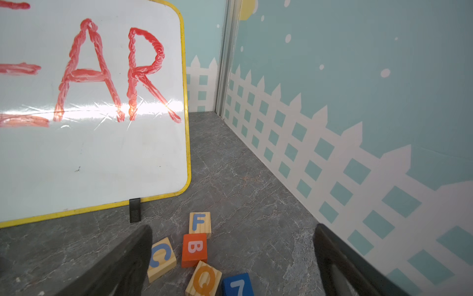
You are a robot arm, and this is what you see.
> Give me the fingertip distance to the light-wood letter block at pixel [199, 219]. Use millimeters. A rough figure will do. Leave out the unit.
151
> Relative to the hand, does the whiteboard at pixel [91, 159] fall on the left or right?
left
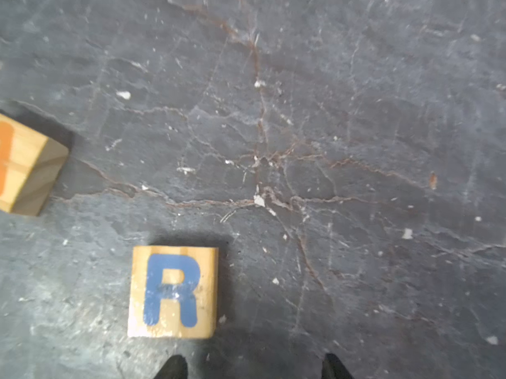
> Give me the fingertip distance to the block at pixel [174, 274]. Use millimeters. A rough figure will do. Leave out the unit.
44
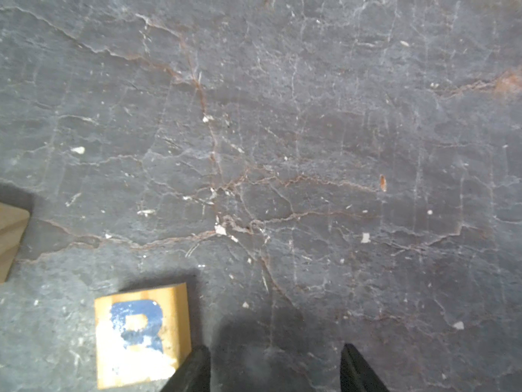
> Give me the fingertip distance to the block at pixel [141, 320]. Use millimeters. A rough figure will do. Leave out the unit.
53
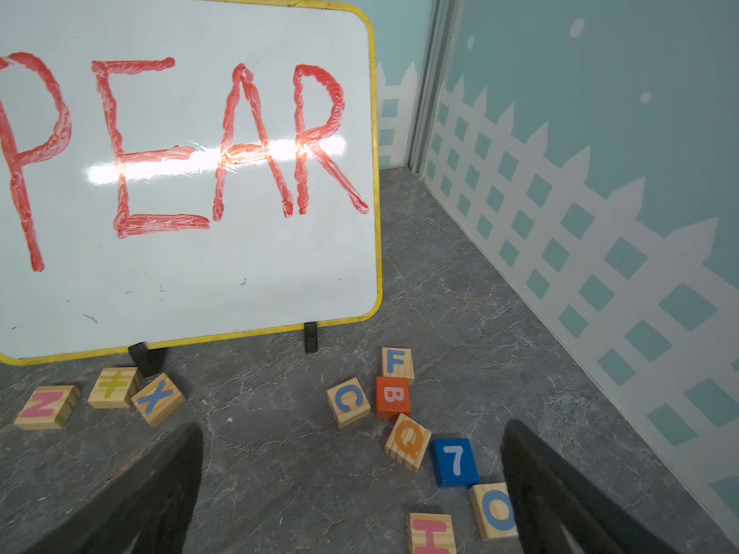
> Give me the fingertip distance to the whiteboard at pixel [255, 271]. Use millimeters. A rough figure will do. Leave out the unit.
229
